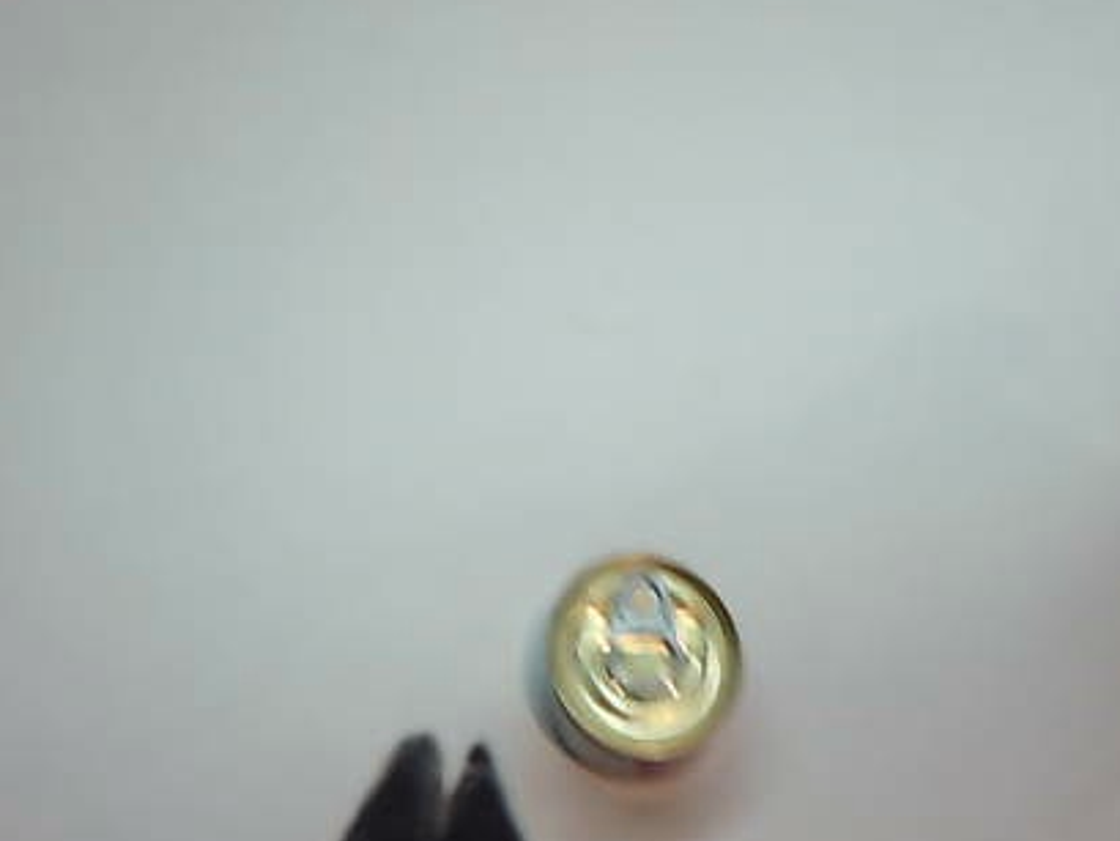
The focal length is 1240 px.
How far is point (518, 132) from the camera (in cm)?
48.8
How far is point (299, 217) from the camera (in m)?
0.461
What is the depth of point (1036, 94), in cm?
51.4
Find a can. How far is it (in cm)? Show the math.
Location: (639, 639)
Edge pixels: (543, 664), (740, 664)
Size in the image = 740 - 543 = 197 px
Actual size ≈ 4.9 cm
Distance from the camera = focal length × actual size / size in the image = 1240 × 4.9 / 197 = 30.8 cm
